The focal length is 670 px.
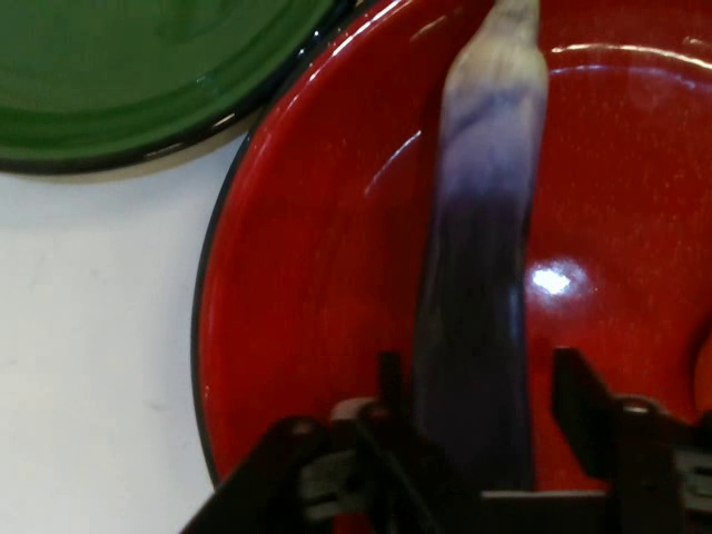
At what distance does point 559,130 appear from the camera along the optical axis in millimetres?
223

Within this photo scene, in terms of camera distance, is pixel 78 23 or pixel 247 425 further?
pixel 78 23

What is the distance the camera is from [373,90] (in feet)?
0.707

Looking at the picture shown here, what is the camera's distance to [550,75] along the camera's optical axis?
22.3 cm

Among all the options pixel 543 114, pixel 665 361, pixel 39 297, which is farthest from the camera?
pixel 39 297

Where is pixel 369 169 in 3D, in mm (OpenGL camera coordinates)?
(4, 33, -228)

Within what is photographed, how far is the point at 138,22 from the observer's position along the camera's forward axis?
23.6cm

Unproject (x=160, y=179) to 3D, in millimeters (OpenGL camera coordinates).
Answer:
(-70, 31, -240)

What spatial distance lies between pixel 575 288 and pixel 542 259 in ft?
0.047

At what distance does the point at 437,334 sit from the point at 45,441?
0.498 ft

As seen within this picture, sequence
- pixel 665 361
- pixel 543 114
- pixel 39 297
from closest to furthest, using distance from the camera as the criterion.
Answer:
1. pixel 543 114
2. pixel 665 361
3. pixel 39 297

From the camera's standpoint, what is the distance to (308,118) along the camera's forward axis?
206 millimetres

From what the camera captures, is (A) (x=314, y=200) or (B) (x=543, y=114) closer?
(B) (x=543, y=114)

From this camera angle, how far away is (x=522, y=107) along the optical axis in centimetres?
19.4

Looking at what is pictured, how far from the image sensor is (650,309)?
22.2cm

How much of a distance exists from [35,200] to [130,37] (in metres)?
0.068

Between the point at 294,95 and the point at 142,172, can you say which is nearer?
the point at 294,95

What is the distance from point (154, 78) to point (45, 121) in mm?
39

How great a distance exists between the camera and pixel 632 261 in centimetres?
22.3

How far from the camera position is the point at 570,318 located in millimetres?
225

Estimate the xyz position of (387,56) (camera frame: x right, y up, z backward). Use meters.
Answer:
(0.010, 0.065, -0.208)

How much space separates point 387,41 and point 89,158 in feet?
0.326

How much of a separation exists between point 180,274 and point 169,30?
85 mm
